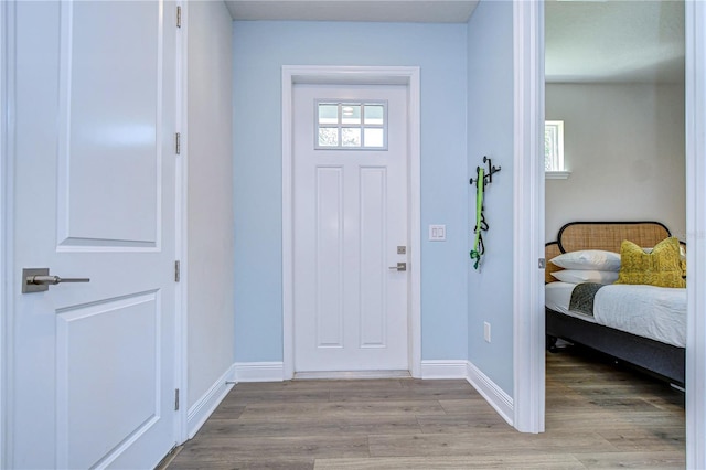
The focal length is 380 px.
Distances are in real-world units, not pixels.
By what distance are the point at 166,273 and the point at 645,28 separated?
4.02 m

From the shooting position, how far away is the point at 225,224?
2576 millimetres

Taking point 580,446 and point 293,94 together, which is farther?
point 293,94

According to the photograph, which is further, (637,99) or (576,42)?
(637,99)

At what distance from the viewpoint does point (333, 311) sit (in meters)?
2.91

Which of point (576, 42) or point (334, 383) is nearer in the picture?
point (334, 383)

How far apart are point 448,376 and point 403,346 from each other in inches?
15.3

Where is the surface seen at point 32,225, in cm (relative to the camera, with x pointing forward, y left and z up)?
(104, 88, 3)

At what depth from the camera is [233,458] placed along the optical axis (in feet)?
5.66

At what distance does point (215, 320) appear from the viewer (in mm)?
2348

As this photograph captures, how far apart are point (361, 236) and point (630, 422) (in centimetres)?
197

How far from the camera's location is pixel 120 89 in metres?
1.41

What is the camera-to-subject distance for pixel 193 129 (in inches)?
79.8

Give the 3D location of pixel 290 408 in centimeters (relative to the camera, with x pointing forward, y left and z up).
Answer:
(227, 37, -104)

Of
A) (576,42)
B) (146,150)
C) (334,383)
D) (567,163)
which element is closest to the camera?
(146,150)

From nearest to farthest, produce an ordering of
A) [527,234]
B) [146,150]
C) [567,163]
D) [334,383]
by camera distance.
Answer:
1. [146,150]
2. [527,234]
3. [334,383]
4. [567,163]

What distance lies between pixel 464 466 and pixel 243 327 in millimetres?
1727

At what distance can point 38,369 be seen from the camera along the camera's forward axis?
1049 mm

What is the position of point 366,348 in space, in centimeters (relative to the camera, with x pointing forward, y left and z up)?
(291, -11, -87)

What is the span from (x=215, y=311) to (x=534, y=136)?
82.1 inches

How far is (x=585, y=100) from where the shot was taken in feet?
12.9

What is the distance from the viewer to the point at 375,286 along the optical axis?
293cm

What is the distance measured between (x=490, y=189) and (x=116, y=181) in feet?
6.68
